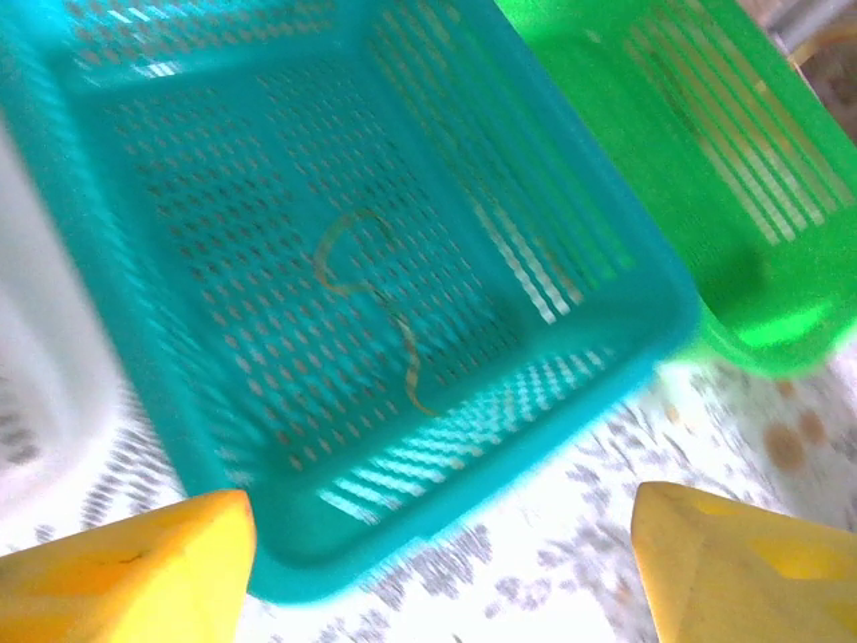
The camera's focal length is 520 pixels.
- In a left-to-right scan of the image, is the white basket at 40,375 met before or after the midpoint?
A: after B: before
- B
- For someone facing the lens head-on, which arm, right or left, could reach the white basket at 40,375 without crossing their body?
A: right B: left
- A
